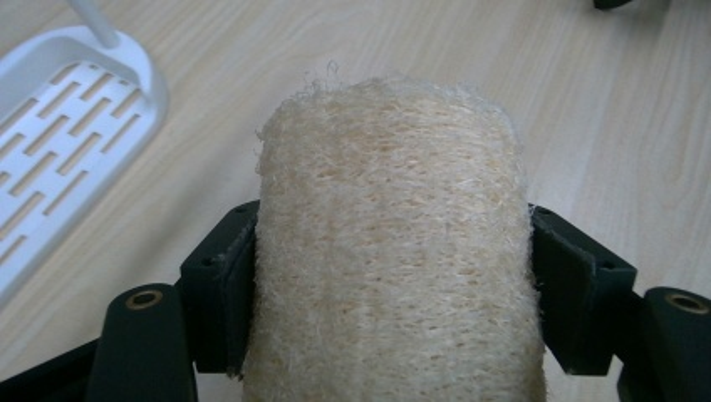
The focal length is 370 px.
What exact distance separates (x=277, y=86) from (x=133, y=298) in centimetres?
12.8

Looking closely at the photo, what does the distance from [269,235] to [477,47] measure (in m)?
0.169

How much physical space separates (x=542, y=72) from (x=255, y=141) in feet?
0.475

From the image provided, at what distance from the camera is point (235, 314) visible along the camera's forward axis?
6.6 cm

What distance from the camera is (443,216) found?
54 mm

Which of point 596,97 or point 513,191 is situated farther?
point 596,97

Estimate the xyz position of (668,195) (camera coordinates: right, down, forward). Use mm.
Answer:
(138, -3, 160)

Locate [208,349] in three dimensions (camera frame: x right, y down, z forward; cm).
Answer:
(-2.7, 2.7, 6.6)

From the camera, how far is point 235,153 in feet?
0.517

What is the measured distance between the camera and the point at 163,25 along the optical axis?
0.182 metres

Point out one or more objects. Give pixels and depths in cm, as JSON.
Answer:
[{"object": "loofah", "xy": [389, 243], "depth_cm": 5.3}]

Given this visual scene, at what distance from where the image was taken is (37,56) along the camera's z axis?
0.158 meters

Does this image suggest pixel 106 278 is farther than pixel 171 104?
No

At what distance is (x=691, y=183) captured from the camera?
16.2cm

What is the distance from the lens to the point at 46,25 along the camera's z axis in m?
0.179

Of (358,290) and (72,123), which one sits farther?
(72,123)

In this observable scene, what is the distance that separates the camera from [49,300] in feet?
0.435
